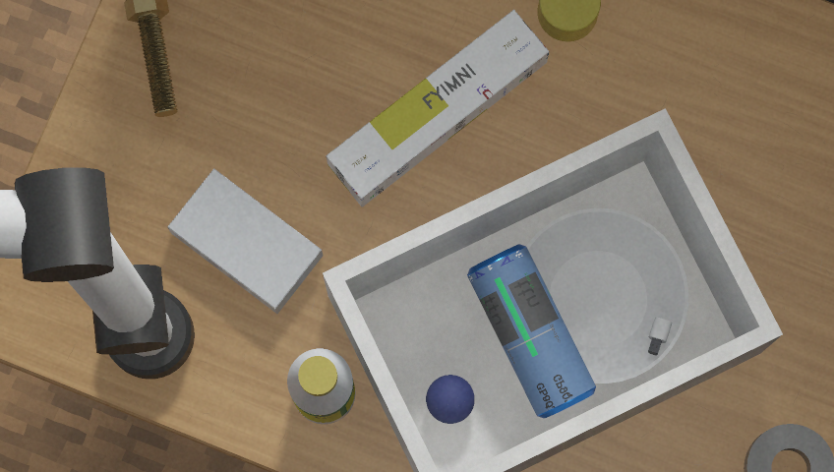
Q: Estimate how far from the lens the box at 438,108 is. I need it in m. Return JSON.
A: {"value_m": 1.90}
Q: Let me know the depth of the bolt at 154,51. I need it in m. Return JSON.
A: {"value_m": 1.93}
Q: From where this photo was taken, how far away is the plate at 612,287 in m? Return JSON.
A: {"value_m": 1.91}
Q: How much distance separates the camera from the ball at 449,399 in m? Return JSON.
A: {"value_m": 1.86}
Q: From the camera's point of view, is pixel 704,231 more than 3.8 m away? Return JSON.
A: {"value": false}
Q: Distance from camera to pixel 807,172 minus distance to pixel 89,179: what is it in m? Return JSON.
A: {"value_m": 0.54}
